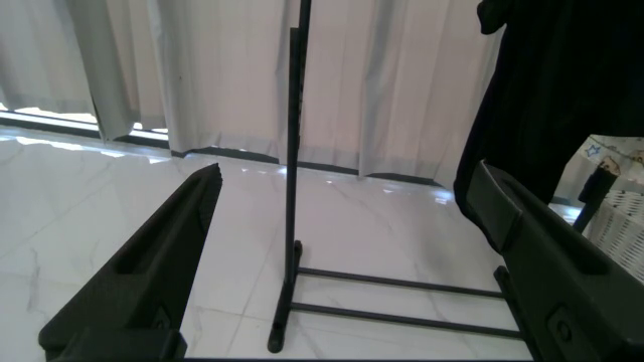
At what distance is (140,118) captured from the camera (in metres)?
1.699

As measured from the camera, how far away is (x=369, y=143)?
5.195ft

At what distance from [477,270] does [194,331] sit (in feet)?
3.102

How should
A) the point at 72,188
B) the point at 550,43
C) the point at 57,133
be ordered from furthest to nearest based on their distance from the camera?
the point at 57,133, the point at 72,188, the point at 550,43

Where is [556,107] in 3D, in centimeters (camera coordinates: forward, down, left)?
(61.2, -14.6, -44.6)

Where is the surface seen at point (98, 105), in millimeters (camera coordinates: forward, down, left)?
(1545, -380, 1073)

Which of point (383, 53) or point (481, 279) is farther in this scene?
point (383, 53)

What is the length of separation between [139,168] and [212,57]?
0.629m

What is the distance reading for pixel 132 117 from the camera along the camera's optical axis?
170.0 cm

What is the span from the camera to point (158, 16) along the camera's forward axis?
52.45 inches

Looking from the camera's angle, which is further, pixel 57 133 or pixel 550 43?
pixel 57 133

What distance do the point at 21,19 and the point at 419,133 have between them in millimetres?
1968

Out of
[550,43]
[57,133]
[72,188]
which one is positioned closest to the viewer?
[550,43]

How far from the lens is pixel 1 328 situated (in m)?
0.818

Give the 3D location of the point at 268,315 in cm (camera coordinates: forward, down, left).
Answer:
(93.2, 37.7, 15.2)

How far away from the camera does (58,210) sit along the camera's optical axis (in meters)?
1.227

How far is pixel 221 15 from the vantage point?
139.4cm

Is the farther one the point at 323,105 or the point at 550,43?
the point at 323,105

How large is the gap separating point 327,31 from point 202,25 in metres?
0.554

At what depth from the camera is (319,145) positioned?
166.9 cm

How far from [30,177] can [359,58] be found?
152.6 cm

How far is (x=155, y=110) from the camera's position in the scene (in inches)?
65.12

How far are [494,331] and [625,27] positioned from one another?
0.799 metres
